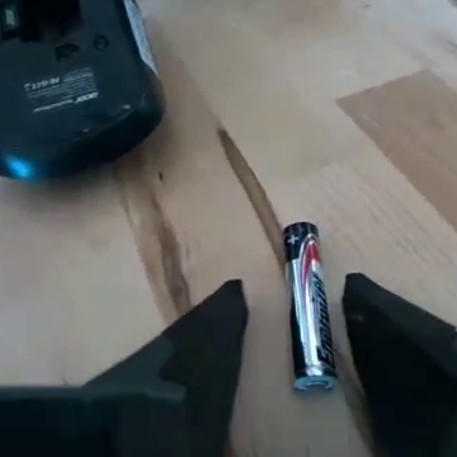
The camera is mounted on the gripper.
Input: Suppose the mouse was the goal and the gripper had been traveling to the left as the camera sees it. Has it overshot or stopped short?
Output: stopped short
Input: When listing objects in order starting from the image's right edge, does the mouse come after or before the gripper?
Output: after
